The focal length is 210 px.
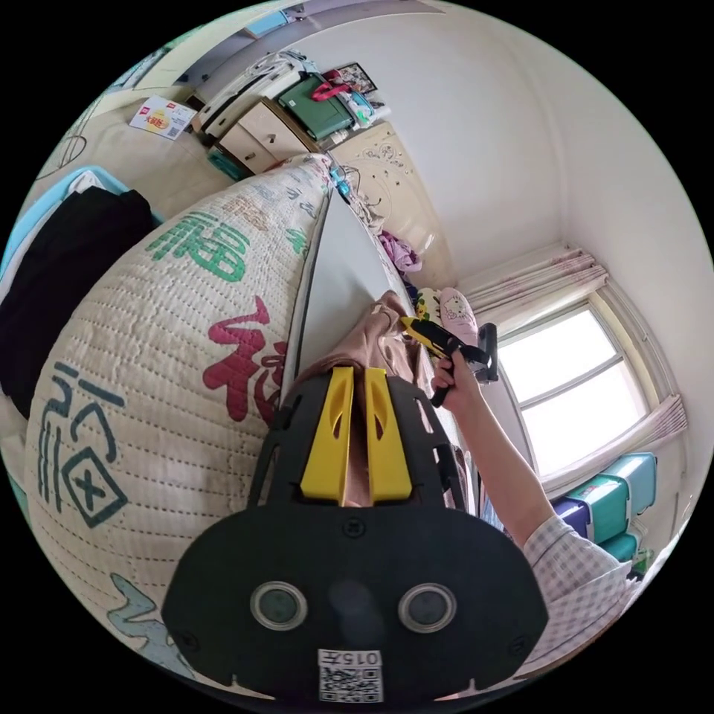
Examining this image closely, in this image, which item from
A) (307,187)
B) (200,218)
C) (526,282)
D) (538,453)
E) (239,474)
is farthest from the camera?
(526,282)

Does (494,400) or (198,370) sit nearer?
(198,370)

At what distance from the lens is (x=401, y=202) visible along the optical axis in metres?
1.613

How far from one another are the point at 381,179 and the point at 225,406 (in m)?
2.090

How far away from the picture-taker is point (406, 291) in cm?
186.9

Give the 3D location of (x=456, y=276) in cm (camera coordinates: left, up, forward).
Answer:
(-127.4, 113.8, 244.8)

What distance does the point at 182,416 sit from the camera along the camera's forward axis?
0.093 meters

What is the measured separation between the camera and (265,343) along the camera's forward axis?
0.179m

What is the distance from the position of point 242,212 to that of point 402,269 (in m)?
1.826

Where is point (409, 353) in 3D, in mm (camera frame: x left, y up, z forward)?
(-152, 27, 629)

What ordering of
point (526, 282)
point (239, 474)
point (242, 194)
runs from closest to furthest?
point (239, 474) < point (242, 194) < point (526, 282)

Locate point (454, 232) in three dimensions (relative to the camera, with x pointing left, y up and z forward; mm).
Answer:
(-1071, 1477, 1957)

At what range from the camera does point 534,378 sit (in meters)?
1.759

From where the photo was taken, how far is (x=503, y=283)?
6.651 ft

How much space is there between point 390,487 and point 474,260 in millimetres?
2949

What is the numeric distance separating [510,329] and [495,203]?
1415 mm

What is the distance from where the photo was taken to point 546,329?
1837mm

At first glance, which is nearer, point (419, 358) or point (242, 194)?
point (242, 194)

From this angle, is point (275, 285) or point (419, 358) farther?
point (419, 358)

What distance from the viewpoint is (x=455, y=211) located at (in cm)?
174.2

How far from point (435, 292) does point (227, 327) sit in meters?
2.033

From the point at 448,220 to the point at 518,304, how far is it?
1.194m

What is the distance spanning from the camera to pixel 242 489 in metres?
0.107
